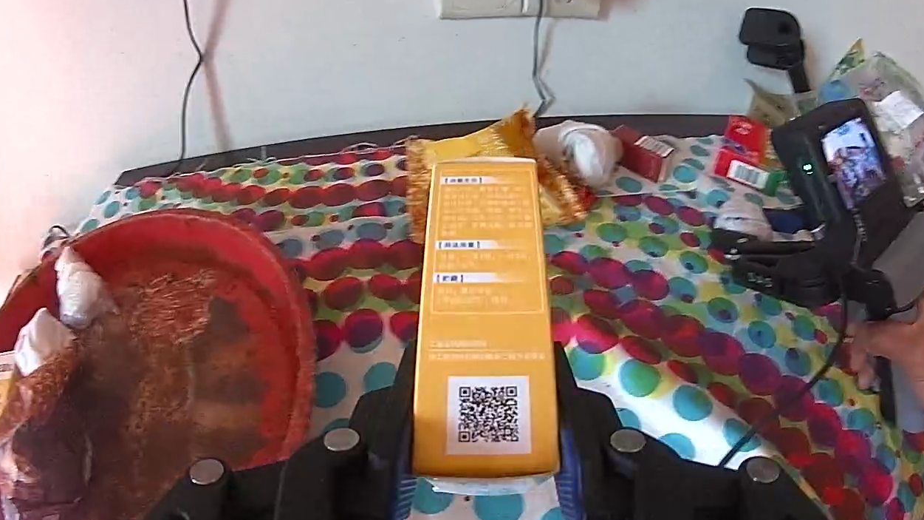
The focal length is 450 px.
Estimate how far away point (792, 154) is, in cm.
20.8
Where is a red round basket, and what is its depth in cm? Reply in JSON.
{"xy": [269, 253], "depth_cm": 27.6}
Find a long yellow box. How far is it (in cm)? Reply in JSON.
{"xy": [483, 268], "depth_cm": 11.1}
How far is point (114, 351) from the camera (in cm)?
24.4
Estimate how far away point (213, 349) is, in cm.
25.8
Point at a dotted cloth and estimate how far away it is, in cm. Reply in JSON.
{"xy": [638, 312], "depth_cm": 29.2}
